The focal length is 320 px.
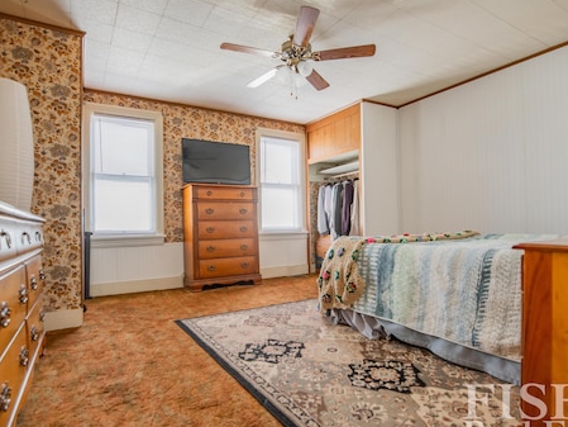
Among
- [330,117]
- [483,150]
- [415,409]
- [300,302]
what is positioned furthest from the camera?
[330,117]

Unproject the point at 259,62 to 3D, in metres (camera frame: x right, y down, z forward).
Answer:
(-0.26, -1.50, 3.30)

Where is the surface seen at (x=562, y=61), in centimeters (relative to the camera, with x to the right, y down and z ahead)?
(260, -142, 332)

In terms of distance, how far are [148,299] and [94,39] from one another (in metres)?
2.52

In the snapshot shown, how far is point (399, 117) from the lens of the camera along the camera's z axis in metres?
4.81

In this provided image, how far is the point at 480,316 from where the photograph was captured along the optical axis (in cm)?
173

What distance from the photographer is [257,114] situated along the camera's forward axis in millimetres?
4803

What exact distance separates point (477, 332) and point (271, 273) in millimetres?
3344

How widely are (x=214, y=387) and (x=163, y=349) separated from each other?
63 centimetres

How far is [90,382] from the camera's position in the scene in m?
1.55

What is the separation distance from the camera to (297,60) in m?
2.78

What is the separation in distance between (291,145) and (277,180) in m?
0.65

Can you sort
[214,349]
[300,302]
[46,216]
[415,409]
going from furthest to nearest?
[300,302]
[46,216]
[214,349]
[415,409]

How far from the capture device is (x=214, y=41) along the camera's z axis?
290cm

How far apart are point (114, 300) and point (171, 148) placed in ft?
6.52

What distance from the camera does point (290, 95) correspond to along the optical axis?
410 cm

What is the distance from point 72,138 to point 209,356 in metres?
2.03

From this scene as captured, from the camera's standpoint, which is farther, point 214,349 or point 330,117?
point 330,117

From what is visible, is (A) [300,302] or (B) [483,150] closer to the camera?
(A) [300,302]

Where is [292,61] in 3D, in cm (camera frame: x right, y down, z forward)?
(6, -127, 279)

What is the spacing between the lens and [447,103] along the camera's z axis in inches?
167

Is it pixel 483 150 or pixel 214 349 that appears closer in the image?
pixel 214 349

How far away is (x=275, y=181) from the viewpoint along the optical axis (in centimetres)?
505
